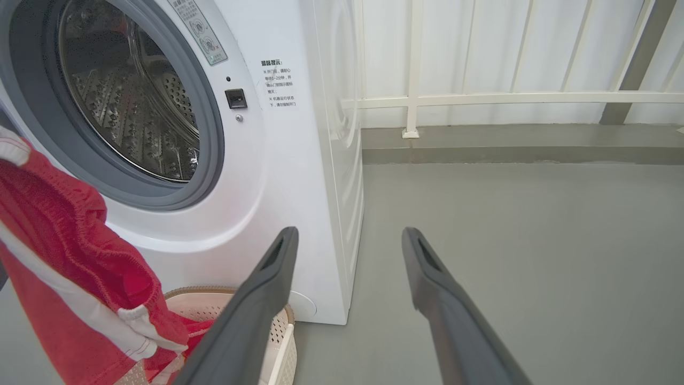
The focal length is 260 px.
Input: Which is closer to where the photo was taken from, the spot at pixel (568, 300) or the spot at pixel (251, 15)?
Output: the spot at pixel (251, 15)
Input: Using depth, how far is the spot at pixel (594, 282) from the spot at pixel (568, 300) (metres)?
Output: 0.090 m
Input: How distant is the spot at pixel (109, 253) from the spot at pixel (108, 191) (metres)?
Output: 0.286 m
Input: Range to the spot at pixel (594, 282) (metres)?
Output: 0.537 m
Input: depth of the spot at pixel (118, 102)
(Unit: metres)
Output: 0.567 m
